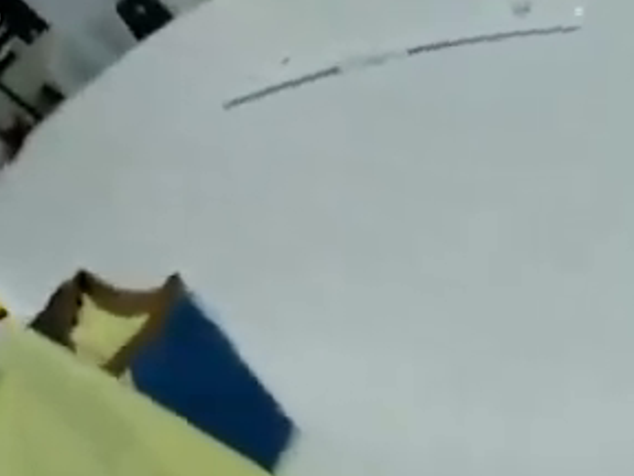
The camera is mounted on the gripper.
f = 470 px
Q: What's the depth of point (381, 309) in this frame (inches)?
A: 7 in
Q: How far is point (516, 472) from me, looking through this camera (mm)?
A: 110 mm
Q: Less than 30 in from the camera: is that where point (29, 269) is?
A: Yes
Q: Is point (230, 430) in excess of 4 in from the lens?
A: Yes
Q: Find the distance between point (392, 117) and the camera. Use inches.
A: 10 in
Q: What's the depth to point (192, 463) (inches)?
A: 6 in
